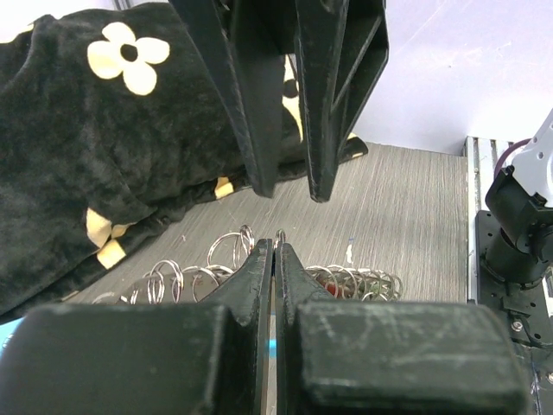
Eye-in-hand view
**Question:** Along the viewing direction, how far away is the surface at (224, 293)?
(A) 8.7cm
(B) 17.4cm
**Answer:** A

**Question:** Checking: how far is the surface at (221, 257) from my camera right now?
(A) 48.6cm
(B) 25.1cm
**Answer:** A

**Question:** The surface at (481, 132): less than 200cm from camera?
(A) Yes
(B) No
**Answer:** A

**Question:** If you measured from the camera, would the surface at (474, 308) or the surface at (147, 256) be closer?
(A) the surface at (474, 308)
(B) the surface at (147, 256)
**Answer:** A

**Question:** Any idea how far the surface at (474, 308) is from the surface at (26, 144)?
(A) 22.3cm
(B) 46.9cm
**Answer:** B

